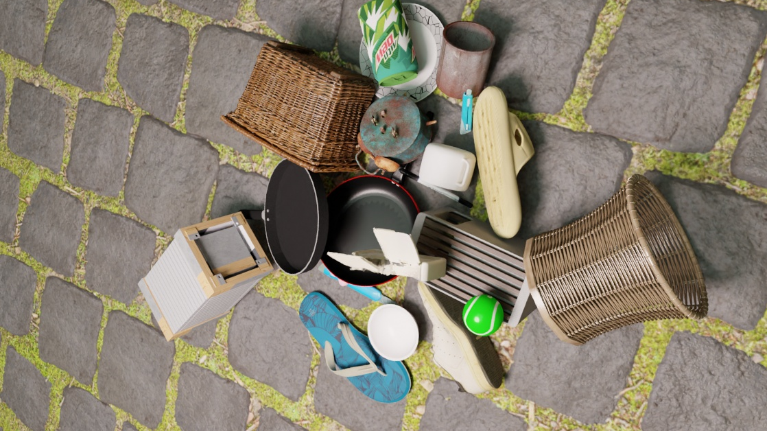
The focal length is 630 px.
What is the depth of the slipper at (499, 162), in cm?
109.0
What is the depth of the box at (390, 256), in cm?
101.4
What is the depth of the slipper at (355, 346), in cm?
126.9
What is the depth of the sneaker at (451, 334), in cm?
116.2
